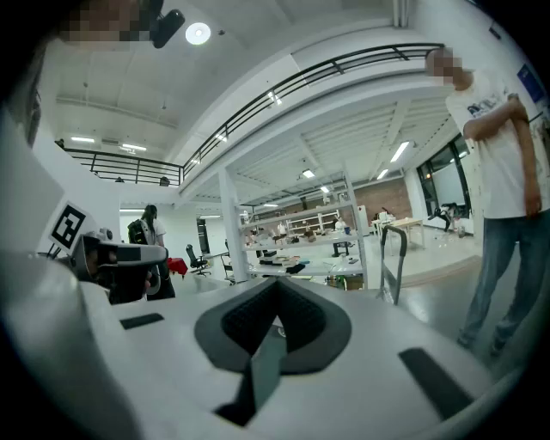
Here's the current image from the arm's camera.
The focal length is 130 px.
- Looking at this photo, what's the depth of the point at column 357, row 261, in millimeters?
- 1592 millimeters
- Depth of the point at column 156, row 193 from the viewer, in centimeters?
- 309 centimeters
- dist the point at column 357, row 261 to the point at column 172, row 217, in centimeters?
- 596 centimeters
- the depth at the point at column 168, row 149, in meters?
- 4.75 meters
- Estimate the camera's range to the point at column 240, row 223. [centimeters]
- 240 centimeters
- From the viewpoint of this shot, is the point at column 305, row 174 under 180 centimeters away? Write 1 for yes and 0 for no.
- 0
